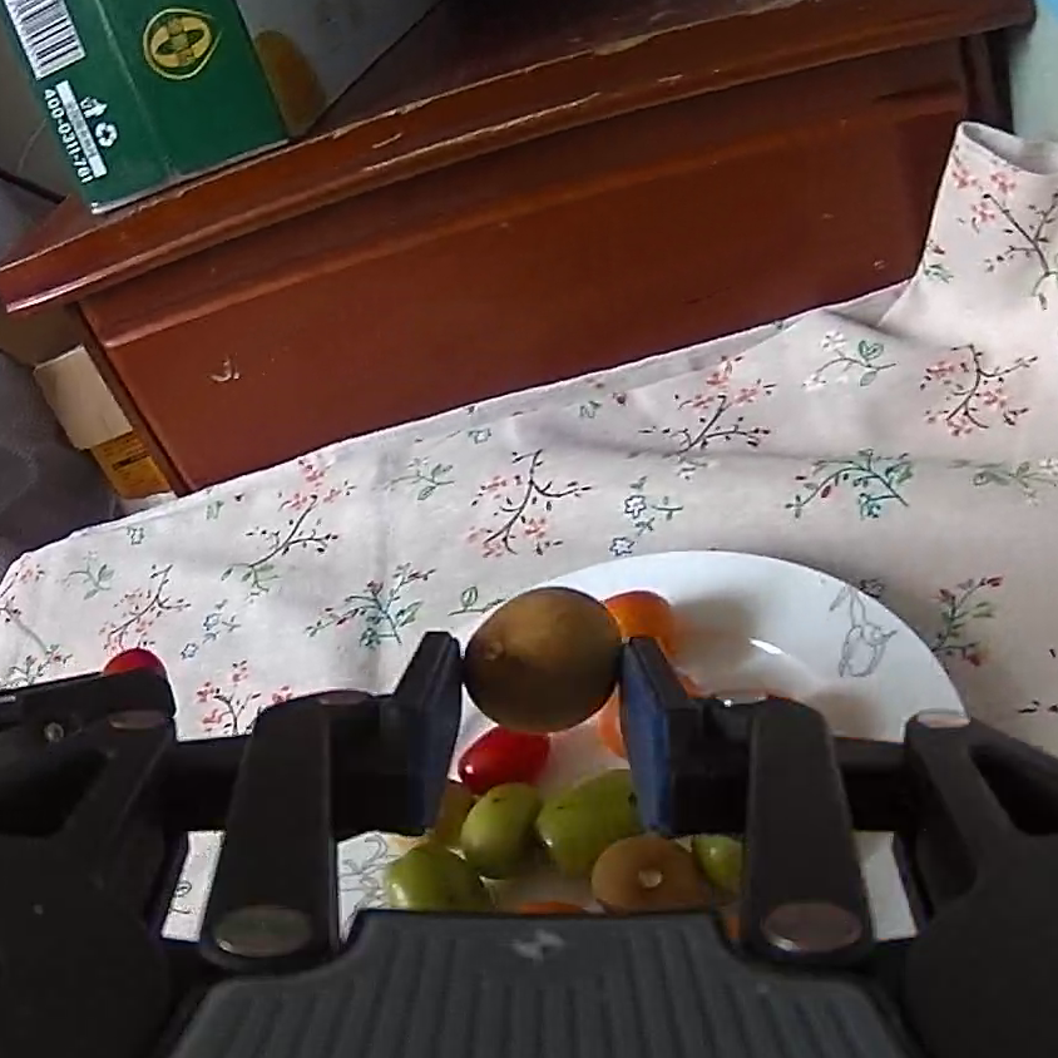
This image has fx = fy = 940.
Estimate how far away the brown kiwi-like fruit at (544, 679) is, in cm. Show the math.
Actual size ≈ 2.3 cm
Edge pixels: (544, 587), (544, 733)
Apparent size = 733 − 587 = 146 px
Depth = focal length × actual size / apparent size = 940 × 2.3 / 146 = 14.8 cm
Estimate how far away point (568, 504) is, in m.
0.391
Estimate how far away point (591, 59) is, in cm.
33.9
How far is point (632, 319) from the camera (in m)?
0.431
